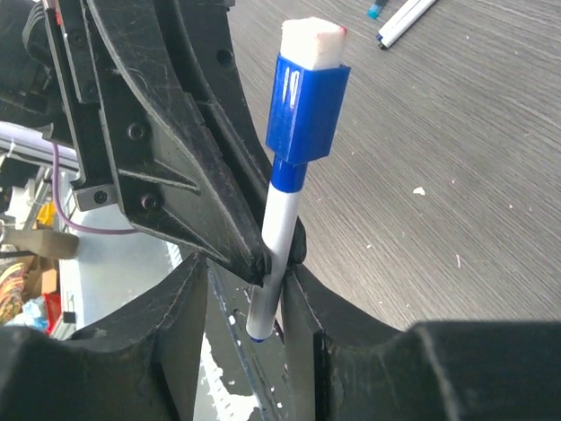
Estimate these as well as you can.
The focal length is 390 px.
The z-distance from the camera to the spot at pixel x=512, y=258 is 10.6 inches.
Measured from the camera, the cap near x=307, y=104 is 3.4 inches away.
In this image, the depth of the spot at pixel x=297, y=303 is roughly 4.0 inches.
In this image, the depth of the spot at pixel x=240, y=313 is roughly 17.5 inches.
